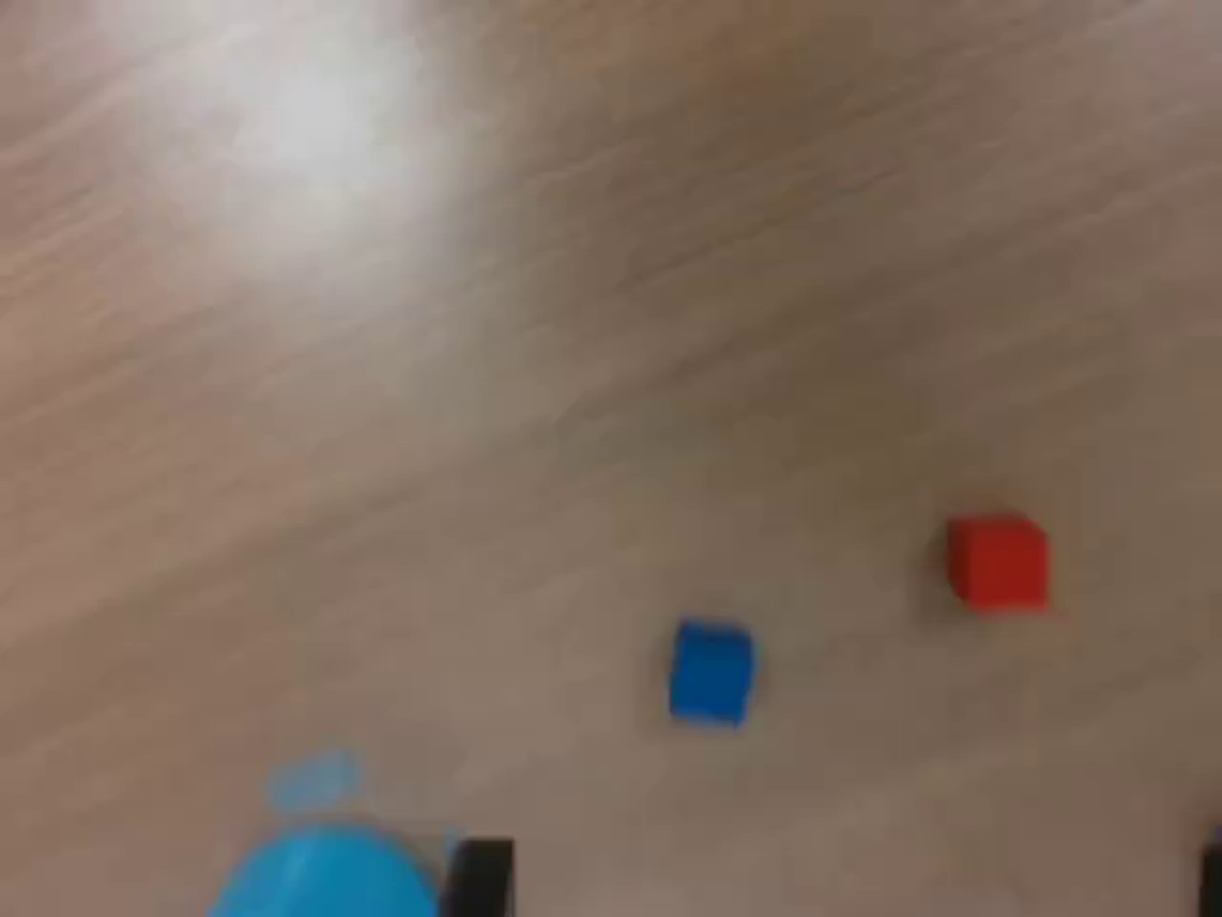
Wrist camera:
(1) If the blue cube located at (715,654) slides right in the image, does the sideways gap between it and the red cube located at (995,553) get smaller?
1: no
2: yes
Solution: 2
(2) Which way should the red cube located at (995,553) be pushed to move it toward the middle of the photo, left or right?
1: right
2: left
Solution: 2
